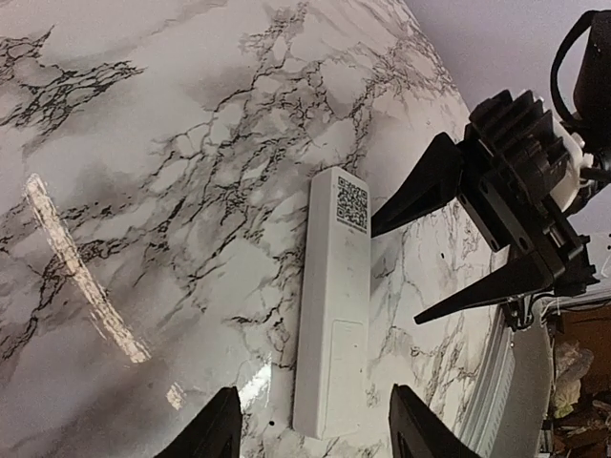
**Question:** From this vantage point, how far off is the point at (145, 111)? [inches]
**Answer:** About 5.3 in.

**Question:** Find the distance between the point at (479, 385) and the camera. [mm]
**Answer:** About 311 mm.

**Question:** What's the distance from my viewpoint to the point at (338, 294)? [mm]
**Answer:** About 162 mm.

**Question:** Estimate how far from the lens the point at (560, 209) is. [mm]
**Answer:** About 153 mm.

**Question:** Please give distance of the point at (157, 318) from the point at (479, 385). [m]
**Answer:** About 0.350 m.

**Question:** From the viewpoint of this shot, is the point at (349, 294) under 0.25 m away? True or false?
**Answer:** True.

